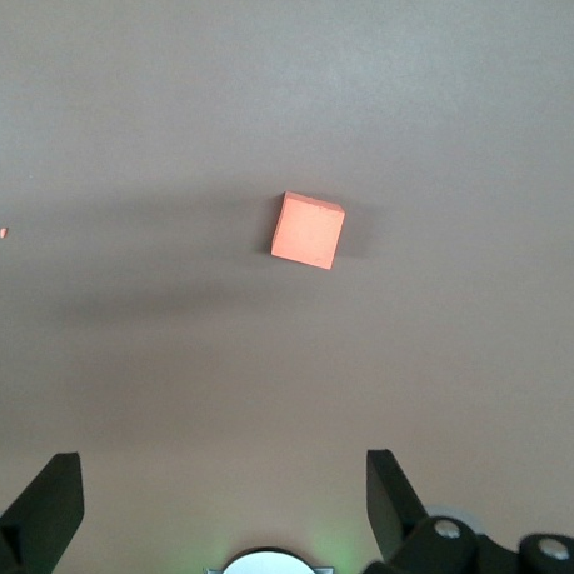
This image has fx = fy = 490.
<question>In the wrist cam, what up/down offset separates the end effector's pointing axis from the orange block, in cm? Digits only. Use signs: + is down.</question>
<answer>-7.3</answer>
<question>need to line the fingers up with the orange block, which way, left or right?</question>
<answer>right</answer>
<question>What forward advance puts the fingertips level with the orange block, in cm? Digits only.</question>
<answer>32.4</answer>
